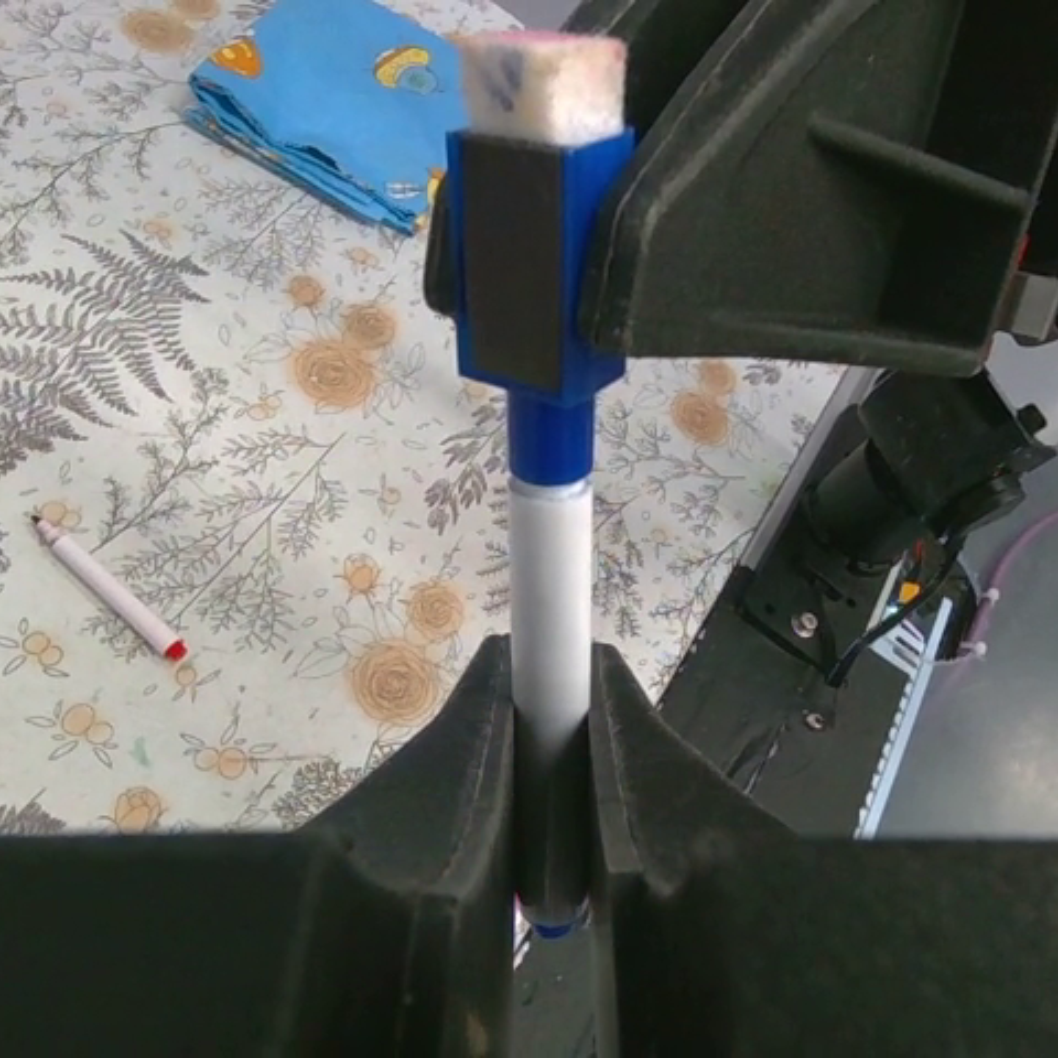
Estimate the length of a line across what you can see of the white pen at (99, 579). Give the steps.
True span ≈ 8.9 cm
Opposite edges: (32, 516), (181, 656)
Span in the image = √((181 - 32)² + (656 - 516)²) = 204 px
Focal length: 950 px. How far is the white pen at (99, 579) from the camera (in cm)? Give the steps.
Distance = focal length · true span / span in the image = 950 · 8.9 / 204 = 41.4 cm
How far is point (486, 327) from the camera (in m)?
0.087
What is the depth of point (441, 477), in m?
0.490
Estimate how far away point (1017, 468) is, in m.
0.454
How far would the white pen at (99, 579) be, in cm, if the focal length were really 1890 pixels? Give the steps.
Distance = focal length · true span / span in the image = 1890 · 8.9 / 204 = 82.5 cm
